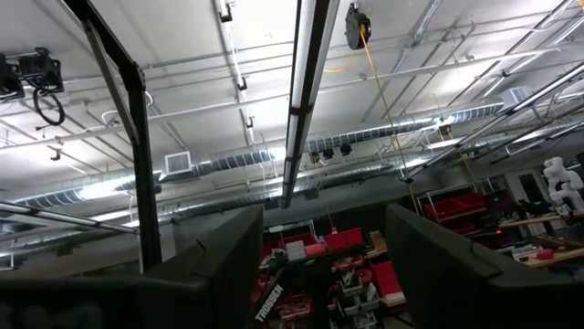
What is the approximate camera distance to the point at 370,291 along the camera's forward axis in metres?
2.130

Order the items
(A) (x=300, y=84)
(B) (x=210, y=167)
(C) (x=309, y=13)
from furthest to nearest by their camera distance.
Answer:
1. (B) (x=210, y=167)
2. (A) (x=300, y=84)
3. (C) (x=309, y=13)

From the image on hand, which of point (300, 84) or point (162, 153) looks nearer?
point (300, 84)

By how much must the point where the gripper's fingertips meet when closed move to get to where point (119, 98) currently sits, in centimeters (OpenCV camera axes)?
(-44.6, -18.9, 62.0)

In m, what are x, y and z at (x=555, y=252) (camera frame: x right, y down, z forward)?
(2.044, 0.672, 2.267)

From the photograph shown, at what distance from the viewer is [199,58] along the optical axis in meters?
2.496

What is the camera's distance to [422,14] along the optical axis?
2.569 meters

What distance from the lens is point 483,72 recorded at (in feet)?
12.091

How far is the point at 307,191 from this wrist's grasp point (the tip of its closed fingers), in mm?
4923

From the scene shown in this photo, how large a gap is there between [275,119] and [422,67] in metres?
1.817

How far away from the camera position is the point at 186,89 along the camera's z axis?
2.822 m

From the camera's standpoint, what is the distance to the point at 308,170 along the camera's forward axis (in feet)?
15.916

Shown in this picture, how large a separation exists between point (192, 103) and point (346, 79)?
65.62 inches

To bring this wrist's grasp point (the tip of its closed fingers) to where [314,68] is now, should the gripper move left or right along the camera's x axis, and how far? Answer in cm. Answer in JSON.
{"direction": "right", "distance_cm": 11.4}

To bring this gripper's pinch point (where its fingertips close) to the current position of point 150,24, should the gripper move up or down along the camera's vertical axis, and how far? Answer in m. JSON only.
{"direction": "up", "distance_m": 1.040}

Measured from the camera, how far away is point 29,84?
82.08 inches

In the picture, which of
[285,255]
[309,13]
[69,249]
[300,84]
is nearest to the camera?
[309,13]

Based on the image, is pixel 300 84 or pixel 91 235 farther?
pixel 91 235

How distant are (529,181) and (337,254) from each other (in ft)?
13.352

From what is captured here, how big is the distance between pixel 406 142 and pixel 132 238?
15.274 ft

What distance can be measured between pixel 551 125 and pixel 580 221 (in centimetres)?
230.4

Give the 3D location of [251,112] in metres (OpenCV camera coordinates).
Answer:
(-0.487, -0.623, 3.434)

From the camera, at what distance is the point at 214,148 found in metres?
4.000

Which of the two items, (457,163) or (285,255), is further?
(457,163)

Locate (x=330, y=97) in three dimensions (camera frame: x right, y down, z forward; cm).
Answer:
(44.3, -81.2, 346.5)

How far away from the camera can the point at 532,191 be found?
14.535 ft

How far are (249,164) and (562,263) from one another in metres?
3.233
